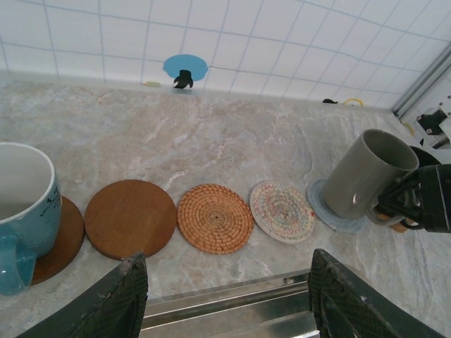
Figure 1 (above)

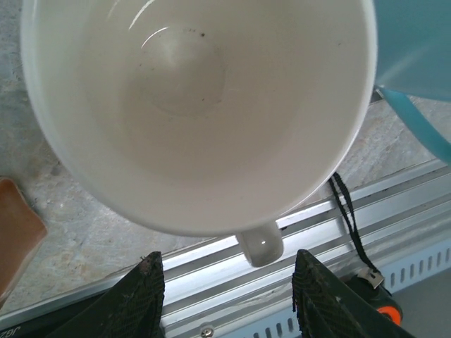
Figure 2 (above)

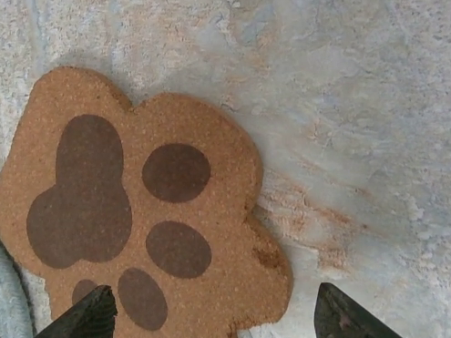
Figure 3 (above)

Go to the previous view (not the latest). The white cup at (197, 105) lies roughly nine centimetres from the fingertips.
